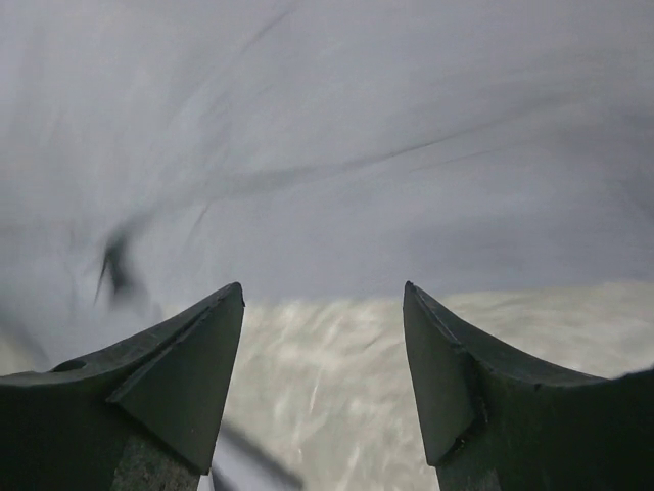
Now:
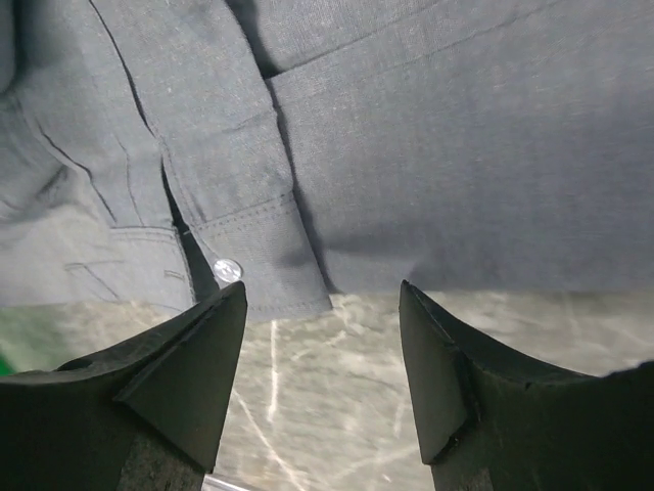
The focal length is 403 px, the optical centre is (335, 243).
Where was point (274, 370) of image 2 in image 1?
hidden
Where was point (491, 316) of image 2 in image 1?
[373, 313]
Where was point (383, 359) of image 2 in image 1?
[311, 346]
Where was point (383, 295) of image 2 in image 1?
[316, 301]
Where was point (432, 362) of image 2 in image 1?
on the gripper
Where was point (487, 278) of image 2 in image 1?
[372, 290]
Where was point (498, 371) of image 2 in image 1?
on the gripper
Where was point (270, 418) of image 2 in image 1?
hidden
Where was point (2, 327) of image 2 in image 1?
out of view
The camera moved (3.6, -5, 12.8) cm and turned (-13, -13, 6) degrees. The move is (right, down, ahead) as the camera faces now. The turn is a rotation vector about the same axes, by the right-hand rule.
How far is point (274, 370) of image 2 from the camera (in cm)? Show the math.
Same point in image 1: hidden, so can't triangulate
Depth ≈ 23.7 cm
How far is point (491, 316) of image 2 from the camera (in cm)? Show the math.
Same point in image 1: (373, 313)
Lens distortion: small
Without the rotation = (373, 313) rotated by (13, 13, -6) degrees = (471, 212)
Shift in y = 212 − 316 = -104 px
Pixels from centre = 212 − 243 = -31 px
Depth = (focal length × move down − pixels from centre × move ahead) ÷ shift = (403 × (-5) − (-31) × 12.8) ÷ (-104) = (-2015 − (-396.8)) ÷ (-104) = -1618.2 ÷ (-104) = 15.6 cm
